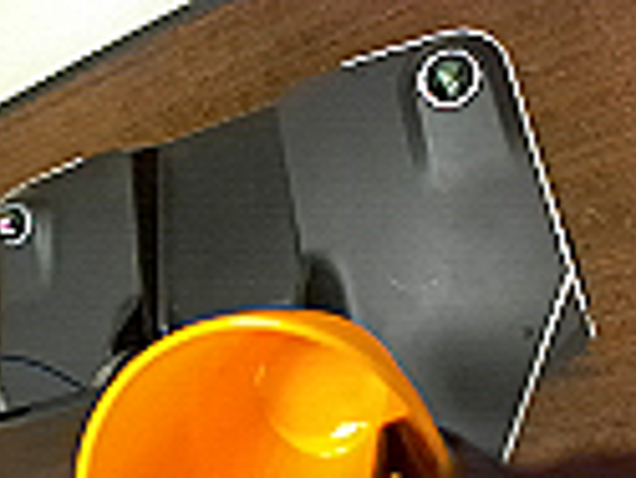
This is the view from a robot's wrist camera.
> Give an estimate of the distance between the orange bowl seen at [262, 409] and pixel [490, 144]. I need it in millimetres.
320
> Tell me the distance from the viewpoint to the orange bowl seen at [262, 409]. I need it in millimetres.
178
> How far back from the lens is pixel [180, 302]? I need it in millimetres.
528
